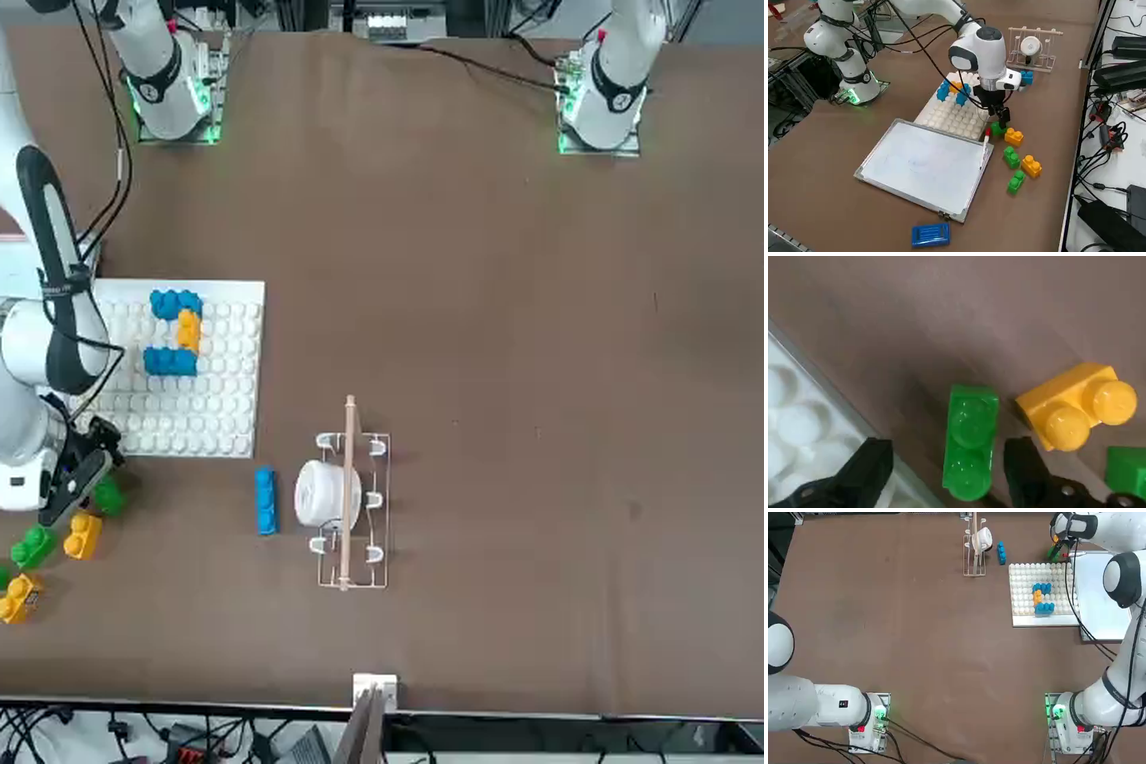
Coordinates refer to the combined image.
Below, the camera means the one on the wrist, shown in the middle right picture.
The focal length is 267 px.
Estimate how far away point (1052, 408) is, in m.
0.16
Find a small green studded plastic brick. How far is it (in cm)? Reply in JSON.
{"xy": [968, 447], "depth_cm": 15.0}
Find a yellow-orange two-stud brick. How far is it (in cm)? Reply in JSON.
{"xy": [1079, 411], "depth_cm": 15.2}
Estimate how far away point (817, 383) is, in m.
0.18
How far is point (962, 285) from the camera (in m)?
0.20
